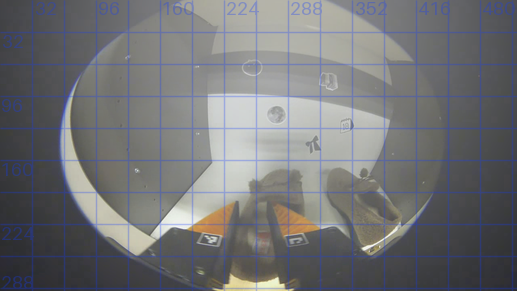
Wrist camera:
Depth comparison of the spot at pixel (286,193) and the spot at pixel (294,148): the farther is the spot at pixel (294,148).
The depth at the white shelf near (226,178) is 28.7 cm.
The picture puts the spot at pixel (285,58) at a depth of 20.8 cm.
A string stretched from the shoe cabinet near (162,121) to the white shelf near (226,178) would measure 20.1 cm.
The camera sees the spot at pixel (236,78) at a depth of 24.1 cm.
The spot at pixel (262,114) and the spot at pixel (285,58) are 15.7 cm apart.
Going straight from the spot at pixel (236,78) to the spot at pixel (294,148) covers 22.2 cm.
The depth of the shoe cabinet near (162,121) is 13.8 cm.
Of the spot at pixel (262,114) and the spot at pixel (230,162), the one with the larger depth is the spot at pixel (230,162).
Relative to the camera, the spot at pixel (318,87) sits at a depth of 22.6 cm.
